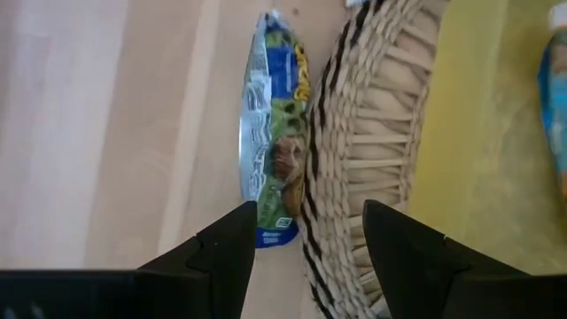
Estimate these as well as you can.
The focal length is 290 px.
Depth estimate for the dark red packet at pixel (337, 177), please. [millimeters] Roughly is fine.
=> Not in frame.
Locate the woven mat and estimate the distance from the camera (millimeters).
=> (354, 151), 175 millimetres
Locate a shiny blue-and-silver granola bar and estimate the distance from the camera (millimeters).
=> (267, 133), 162 millimetres
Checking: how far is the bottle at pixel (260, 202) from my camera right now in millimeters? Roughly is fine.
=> Not found.
